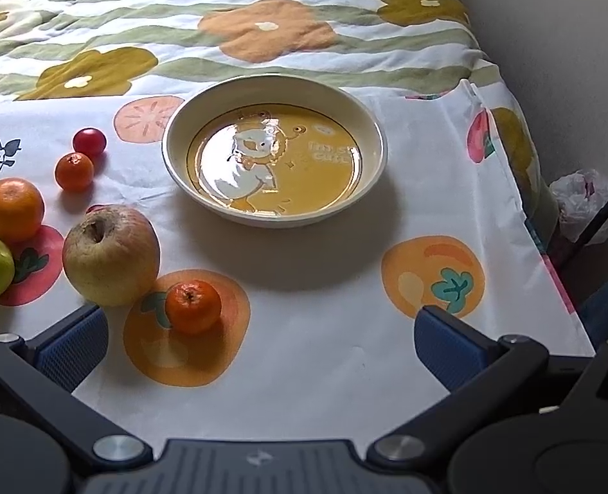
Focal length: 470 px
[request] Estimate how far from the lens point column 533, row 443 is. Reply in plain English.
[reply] The camera sees point column 533, row 443 at a depth of 5.8 cm.
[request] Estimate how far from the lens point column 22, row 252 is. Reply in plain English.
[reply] The camera sees point column 22, row 252 at a depth of 35.8 cm.
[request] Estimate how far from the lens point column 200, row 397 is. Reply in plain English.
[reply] The camera sees point column 200, row 397 at a depth of 30.6 cm.
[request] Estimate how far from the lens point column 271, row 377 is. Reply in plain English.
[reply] The camera sees point column 271, row 377 at a depth of 31.9 cm.
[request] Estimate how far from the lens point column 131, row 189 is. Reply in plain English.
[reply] The camera sees point column 131, row 189 at a depth of 40.9 cm.
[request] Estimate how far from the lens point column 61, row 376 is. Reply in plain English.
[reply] The camera sees point column 61, row 376 at a depth of 9.7 cm.
